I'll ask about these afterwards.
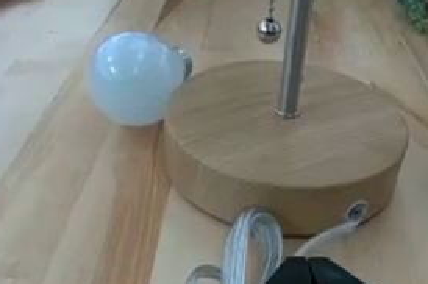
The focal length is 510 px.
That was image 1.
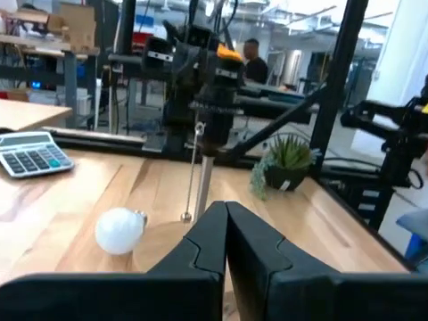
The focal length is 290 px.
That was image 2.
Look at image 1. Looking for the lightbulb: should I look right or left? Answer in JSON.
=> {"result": "left"}
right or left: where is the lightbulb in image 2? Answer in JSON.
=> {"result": "left"}
